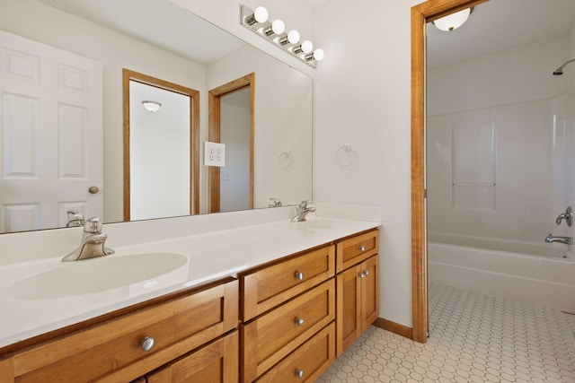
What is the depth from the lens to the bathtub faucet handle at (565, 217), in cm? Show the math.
Edges: (569, 205), (569, 227)
Actual span across the line of sight ≈ 18.0 cm
Apparent span = 227 - 205 = 22 px
Focal length ≈ 260 px
Depth = focal length * actual span / apparent span = 260 * 18.0 / 22 = 212.7 cm
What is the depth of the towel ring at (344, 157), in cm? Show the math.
Edges: (345, 144), (345, 167)
Actual span across the line of sight ≈ 16.8 cm
Apparent span = 167 - 144 = 23 px
Depth = focal length * actual span / apparent span = 260 * 16.8 / 23 = 189.9 cm
